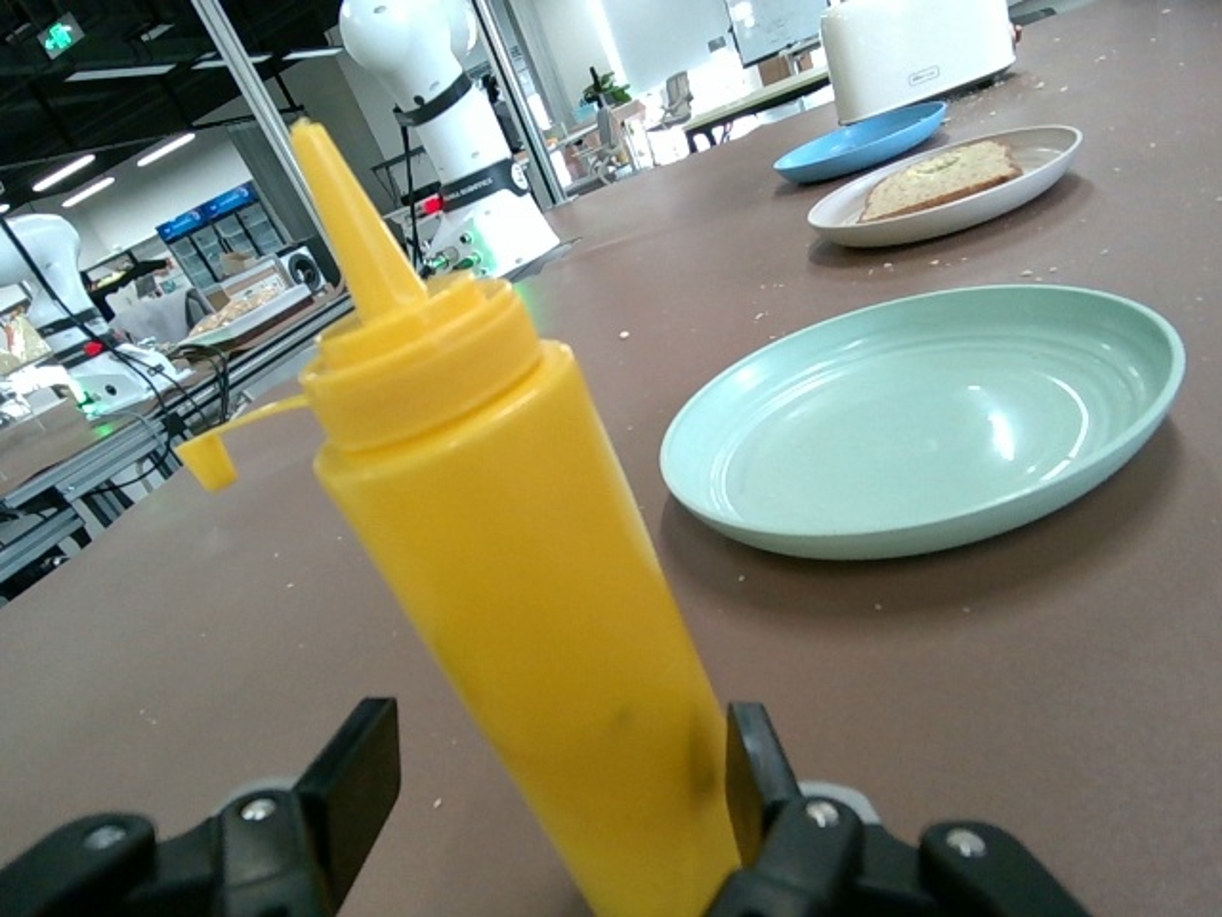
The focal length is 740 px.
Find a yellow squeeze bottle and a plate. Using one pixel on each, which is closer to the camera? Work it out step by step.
Yellow squeeze bottle: at (468, 467), depth ≈ 9.2 cm
Plate: at (842, 228), depth ≈ 54.6 cm
Comparison: 9.2 < 54.6
Answer: yellow squeeze bottle
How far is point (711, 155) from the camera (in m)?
1.451
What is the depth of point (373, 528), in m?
0.097
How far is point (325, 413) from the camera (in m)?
0.097
